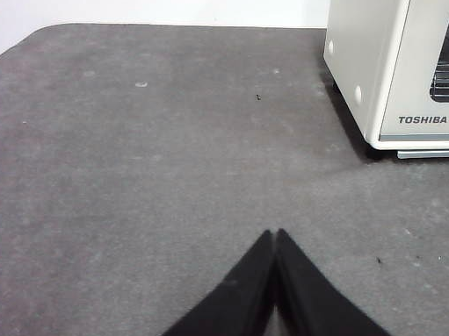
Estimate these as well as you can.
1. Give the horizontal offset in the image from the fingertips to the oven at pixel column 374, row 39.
7.9 cm right
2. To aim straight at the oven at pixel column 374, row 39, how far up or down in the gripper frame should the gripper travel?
3.8 cm up
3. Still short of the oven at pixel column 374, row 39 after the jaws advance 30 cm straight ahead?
No
